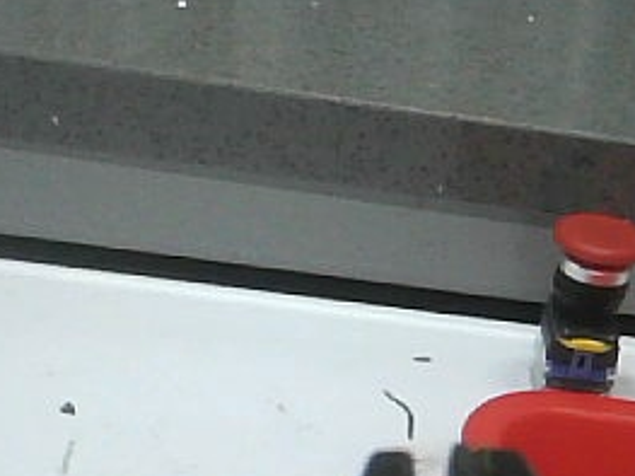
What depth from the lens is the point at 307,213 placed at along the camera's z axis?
21.36 inches

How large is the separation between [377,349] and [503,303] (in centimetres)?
8.2

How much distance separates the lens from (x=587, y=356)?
1.522 ft

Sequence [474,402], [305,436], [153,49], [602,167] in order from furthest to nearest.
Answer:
[153,49] → [602,167] → [474,402] → [305,436]

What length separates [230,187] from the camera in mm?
539

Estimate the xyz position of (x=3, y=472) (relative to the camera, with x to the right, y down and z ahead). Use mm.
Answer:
(-105, 79, 414)

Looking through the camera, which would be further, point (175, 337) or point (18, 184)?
point (18, 184)

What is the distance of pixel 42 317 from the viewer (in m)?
0.512

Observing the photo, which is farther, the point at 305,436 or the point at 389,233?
the point at 389,233

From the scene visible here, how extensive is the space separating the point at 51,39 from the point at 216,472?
0.723 ft

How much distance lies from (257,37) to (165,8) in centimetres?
5.5

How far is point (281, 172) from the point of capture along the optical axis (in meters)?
0.532

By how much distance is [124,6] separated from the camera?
0.606 meters

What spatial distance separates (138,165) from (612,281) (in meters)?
0.217

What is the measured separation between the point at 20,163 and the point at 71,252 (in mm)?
49

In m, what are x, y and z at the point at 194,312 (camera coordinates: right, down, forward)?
(-0.054, 0.033, 0.529)

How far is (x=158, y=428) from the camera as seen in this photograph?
17.54 inches

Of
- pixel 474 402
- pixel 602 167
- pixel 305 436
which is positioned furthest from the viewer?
pixel 602 167

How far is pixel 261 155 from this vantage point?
0.529 m

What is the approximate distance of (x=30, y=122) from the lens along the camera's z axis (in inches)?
20.99

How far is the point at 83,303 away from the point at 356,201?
12.7 centimetres

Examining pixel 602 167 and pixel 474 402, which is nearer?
pixel 474 402

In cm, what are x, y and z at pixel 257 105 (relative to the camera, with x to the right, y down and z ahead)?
(-2.6, -5.7, 51.8)
